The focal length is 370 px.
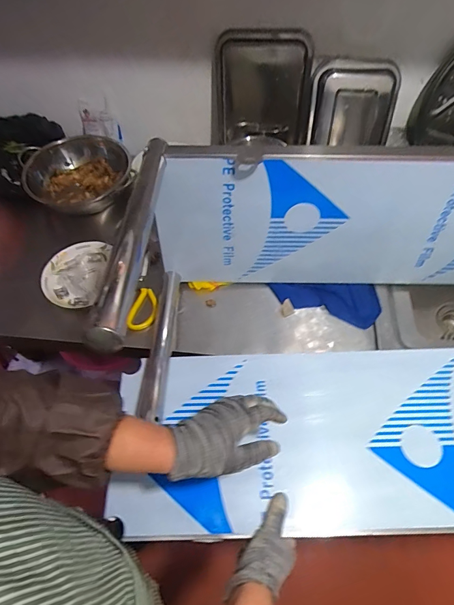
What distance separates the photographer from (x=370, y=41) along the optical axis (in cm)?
81.4

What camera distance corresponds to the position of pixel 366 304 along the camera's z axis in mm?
777

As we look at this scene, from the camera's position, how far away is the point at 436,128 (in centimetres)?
90.5

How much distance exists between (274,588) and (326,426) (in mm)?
237

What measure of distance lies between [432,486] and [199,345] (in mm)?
453

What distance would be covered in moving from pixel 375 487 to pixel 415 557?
35.34 inches

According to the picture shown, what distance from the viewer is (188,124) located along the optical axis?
1076mm

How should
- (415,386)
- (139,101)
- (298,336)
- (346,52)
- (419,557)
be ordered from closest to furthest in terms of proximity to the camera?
(415,386) < (298,336) < (346,52) < (139,101) < (419,557)

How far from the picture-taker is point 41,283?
0.821 meters

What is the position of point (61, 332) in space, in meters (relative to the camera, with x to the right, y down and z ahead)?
(-0.342, 0.061, 0.772)

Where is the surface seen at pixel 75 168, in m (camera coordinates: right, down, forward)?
(-0.442, -0.391, 1.087)

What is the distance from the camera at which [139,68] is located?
91.3 centimetres

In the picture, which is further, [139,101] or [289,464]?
[139,101]

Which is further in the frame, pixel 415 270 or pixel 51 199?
pixel 51 199

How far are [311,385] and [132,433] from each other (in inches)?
13.21

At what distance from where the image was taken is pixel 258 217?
0.682 m

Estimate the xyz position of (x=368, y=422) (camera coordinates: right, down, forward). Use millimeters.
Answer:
(233, 196, 611)

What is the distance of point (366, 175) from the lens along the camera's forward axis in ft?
2.046

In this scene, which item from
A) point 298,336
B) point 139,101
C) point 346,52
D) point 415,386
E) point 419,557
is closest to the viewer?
point 415,386

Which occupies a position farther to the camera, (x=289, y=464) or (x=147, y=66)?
(x=147, y=66)

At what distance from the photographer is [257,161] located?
1.976ft

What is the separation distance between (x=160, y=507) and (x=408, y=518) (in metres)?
0.363

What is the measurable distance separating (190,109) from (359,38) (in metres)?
0.460
